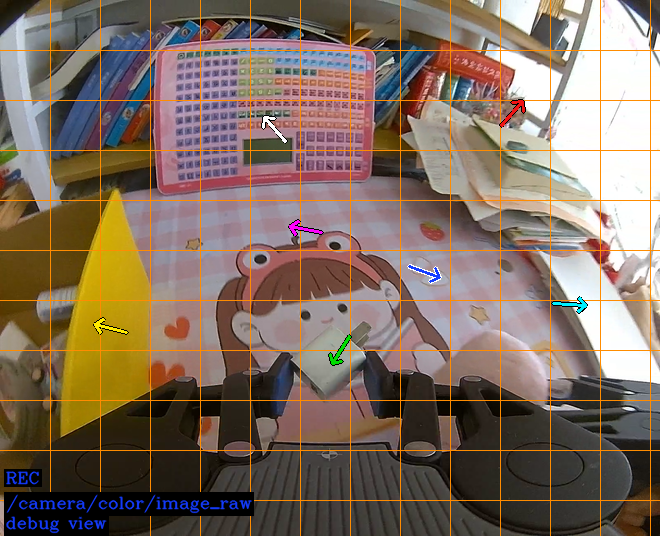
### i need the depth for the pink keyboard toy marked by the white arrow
approx. 37.1 cm

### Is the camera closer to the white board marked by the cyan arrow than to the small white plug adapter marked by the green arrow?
no

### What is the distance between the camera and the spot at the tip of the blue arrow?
approx. 35.1 cm

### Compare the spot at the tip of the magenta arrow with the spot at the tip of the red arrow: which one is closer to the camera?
the spot at the tip of the magenta arrow

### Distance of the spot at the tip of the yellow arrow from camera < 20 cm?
yes

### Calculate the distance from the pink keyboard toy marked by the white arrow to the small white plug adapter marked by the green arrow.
approx. 36.7 cm

